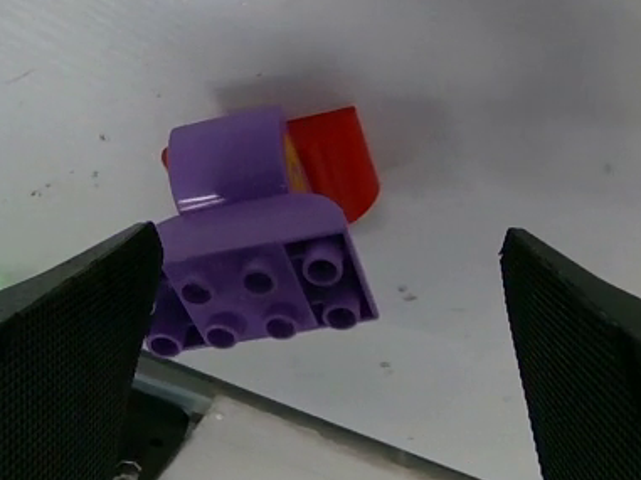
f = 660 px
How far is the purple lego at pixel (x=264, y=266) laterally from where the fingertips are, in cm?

1.5 centimeters to the left

